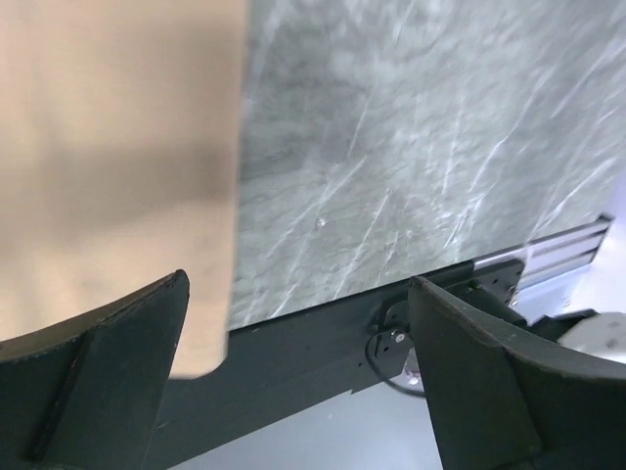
So how much further back is the point at <193, 311> than the point at <138, 208>, then in inches? Return JSON.
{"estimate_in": 1.9}
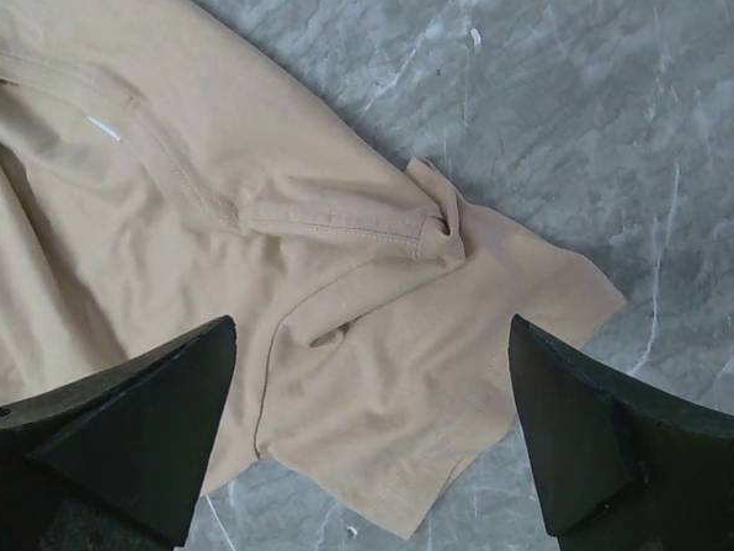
So how much further back is the point at <315, 540> than the point at <499, 412>, then in inches? Return JSON.
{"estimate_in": 2.5}
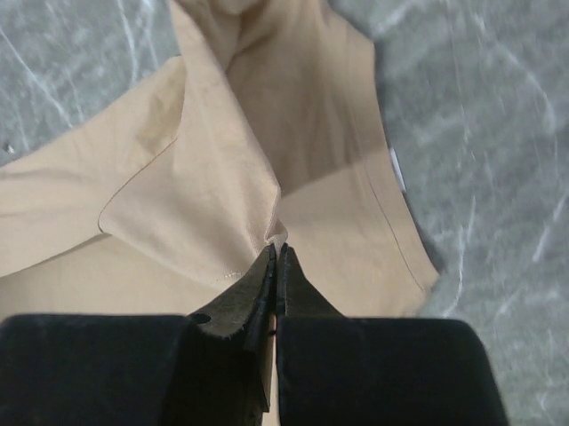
So how much further back is the point at <28, 274> than the point at <244, 306>, then in inches? Return JSON.
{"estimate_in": 12.9}
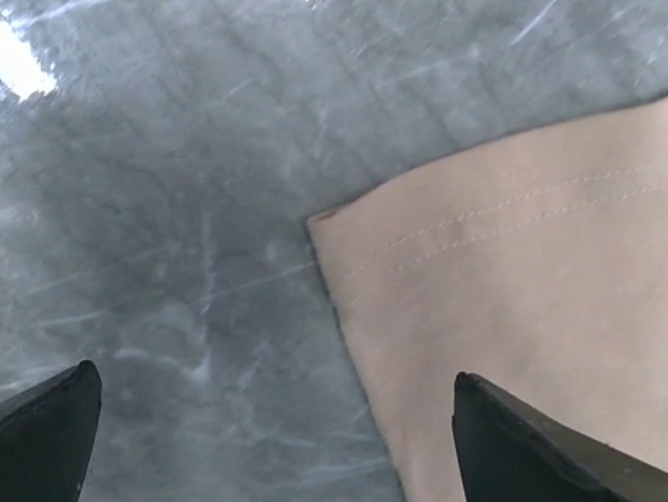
So how much further back is the point at <470, 307> than the point at <634, 468>, then in inches? Return JSON.
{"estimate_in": 3.2}
